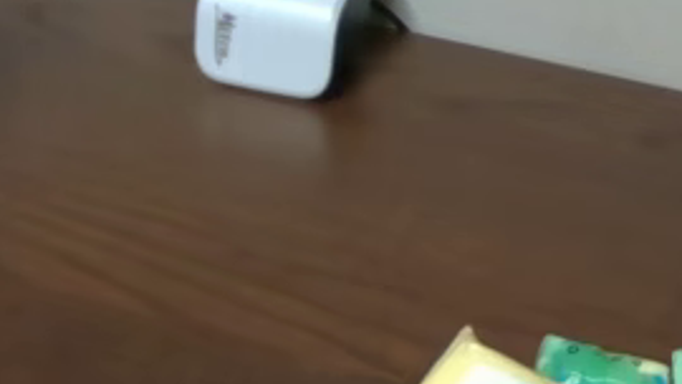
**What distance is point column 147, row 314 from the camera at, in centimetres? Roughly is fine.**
36 cm

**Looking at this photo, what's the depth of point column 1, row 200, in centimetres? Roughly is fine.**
43 cm

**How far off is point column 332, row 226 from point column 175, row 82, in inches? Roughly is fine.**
7 in

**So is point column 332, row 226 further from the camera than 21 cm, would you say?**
yes

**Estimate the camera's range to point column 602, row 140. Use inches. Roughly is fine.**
20 in

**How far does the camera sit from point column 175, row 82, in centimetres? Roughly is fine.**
54 cm

